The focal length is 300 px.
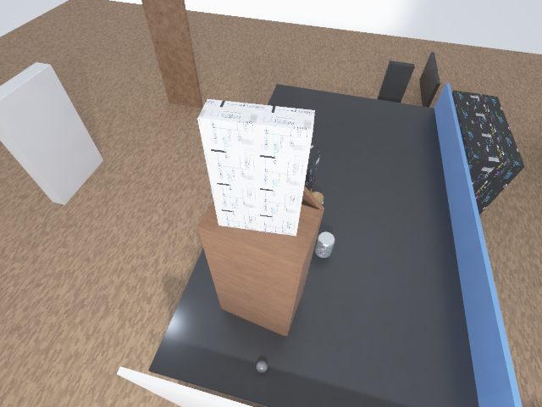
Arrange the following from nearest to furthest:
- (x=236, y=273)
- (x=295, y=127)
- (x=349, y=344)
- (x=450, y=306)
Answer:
(x=295, y=127)
(x=236, y=273)
(x=349, y=344)
(x=450, y=306)

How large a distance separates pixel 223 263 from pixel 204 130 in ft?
1.48

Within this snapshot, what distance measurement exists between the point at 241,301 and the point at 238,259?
311 millimetres

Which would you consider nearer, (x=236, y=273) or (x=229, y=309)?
(x=236, y=273)

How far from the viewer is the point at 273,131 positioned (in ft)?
1.71

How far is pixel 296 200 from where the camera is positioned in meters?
0.65

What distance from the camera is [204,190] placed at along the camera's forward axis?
2.56 meters

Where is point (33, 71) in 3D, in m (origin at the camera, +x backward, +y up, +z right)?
(-2.001, 0.864, -1.559)

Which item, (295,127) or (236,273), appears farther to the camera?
(236,273)

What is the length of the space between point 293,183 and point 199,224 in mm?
293

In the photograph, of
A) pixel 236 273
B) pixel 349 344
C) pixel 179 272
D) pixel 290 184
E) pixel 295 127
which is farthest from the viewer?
pixel 179 272

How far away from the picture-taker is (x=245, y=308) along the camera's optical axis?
110.0 cm

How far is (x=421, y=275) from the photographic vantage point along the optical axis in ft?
4.38

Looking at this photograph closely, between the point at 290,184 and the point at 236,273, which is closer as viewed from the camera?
the point at 290,184

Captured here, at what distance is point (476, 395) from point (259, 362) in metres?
0.76

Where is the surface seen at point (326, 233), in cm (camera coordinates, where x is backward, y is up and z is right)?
(-132.9, -13.1, 24.2)

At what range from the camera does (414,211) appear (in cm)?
155.6

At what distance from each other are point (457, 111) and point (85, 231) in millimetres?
2901

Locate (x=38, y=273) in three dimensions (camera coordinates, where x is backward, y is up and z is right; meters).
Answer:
(-2.068, -0.474, -1.577)

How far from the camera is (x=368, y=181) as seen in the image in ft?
5.52

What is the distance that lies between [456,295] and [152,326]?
1.66m

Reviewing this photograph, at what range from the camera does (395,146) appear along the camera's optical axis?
6.138 feet

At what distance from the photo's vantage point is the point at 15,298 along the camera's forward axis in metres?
1.96
